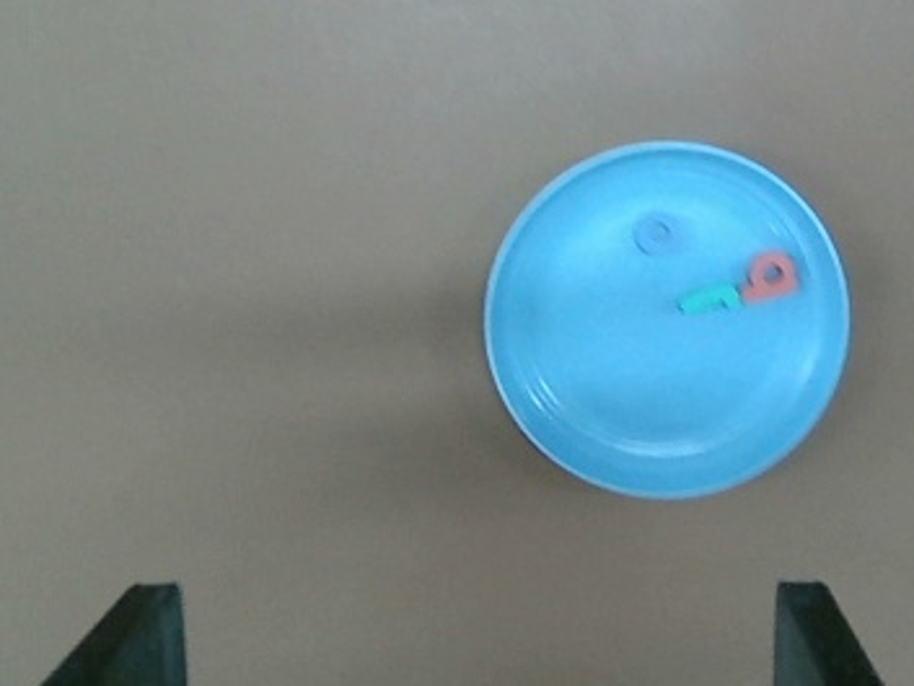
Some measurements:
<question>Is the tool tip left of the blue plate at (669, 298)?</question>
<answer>Yep</answer>
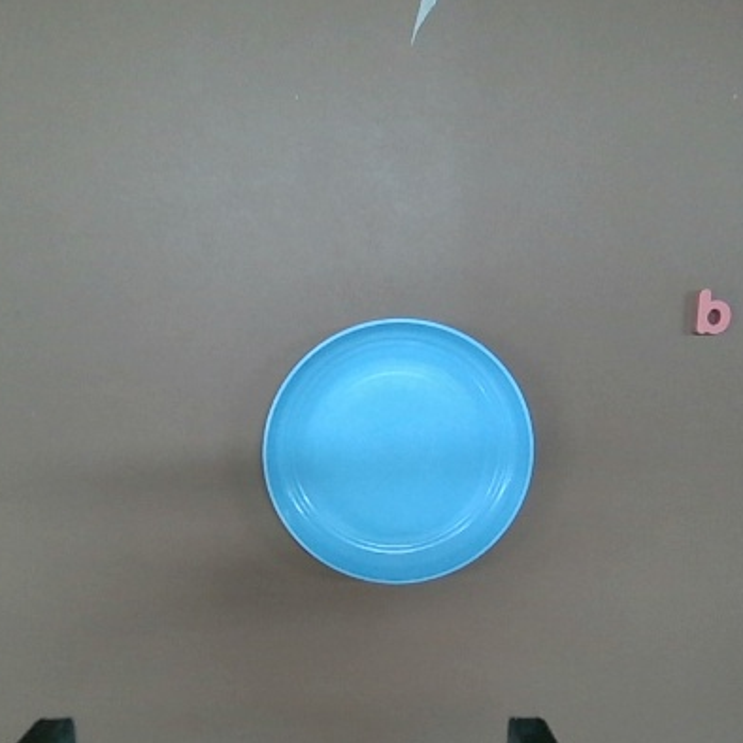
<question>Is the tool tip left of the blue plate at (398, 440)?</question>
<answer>Yep</answer>
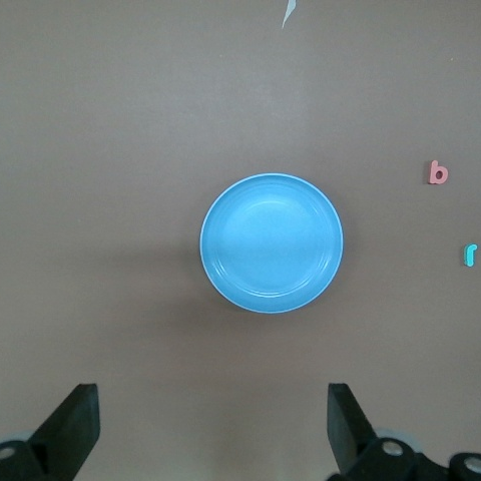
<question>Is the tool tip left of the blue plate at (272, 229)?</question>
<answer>Yep</answer>
